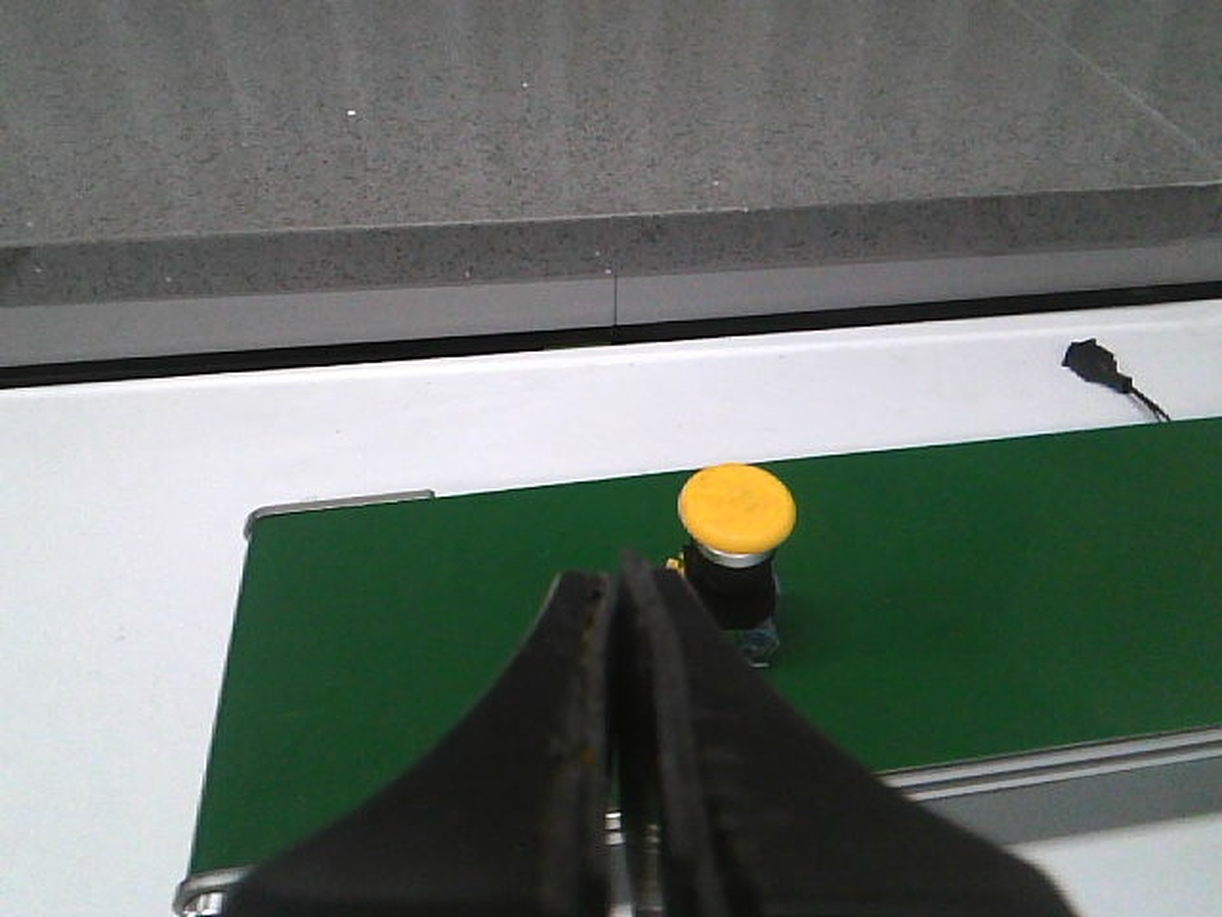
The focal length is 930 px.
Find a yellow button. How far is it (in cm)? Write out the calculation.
Location: (736, 507)
Endpoints: (678, 509), (795, 509)
Apparent size = 795 - 678 = 117 px
Actual size ~ 3.7 cm
Distance from the camera = focal length * actual size / apparent size = 930 * 3.7 / 117 = 29.4 cm
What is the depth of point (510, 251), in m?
0.55
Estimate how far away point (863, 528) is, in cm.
39.7
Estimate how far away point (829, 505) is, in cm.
40.7
